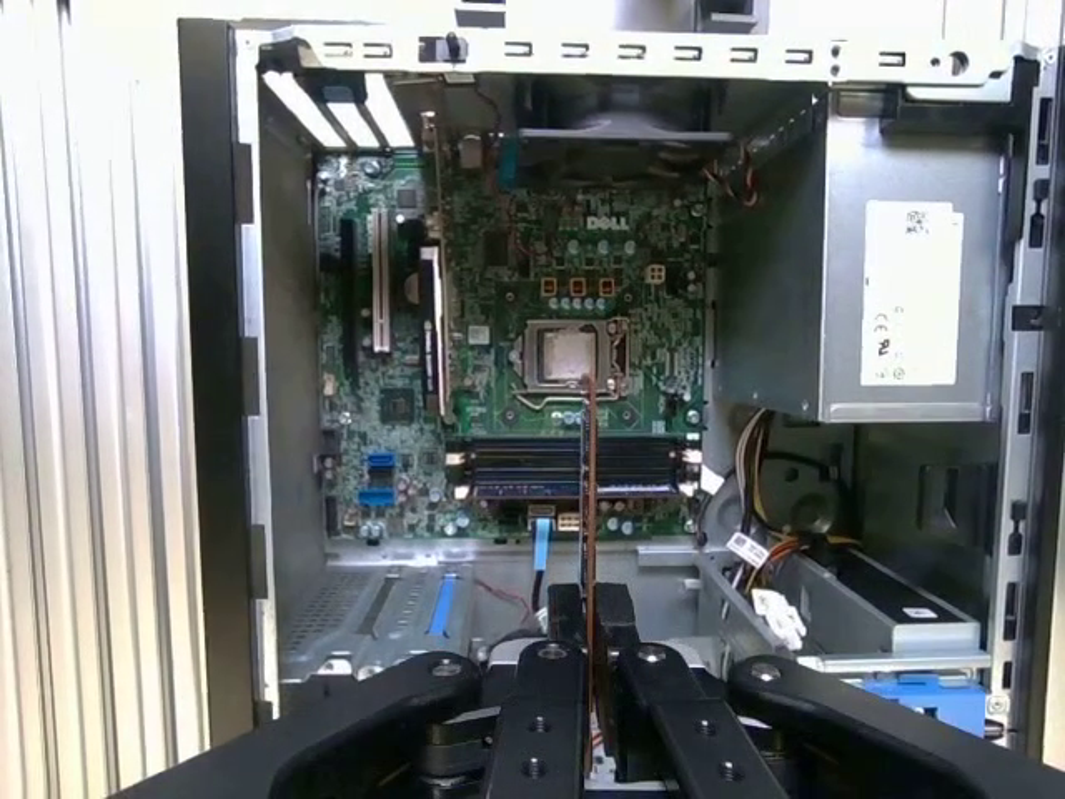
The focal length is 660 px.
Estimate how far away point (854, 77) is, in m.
0.257
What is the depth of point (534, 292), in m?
0.415
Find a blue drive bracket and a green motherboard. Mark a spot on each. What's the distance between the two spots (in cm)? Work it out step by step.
Blue drive bracket: at (956, 703), depth ≈ 28.7 cm
Green motherboard: at (574, 282), depth ≈ 41.1 cm
Gap across the image ≈ 26.4 cm
Depth gap = 41.1 − 28.7 = 12.4 cm
Distance = √(gap across the image² + depth gap²) = √(26.4² + 12.4²) = 29.2 cm
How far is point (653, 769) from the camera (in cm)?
10.1
